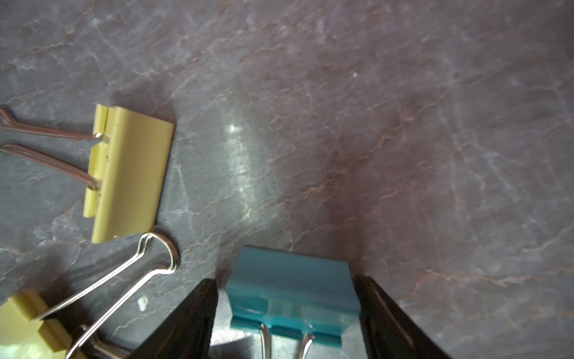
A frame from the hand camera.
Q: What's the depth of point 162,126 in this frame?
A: Measured from the camera, point 162,126 is 92 millimeters away.
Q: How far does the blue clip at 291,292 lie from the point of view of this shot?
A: Looking through the camera, the blue clip at 291,292 is about 77 millimeters away.
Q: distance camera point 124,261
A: The distance between the lens and point 124,261 is 103 millimeters.
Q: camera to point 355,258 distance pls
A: The range from the camera to point 355,258 is 96 millimeters.
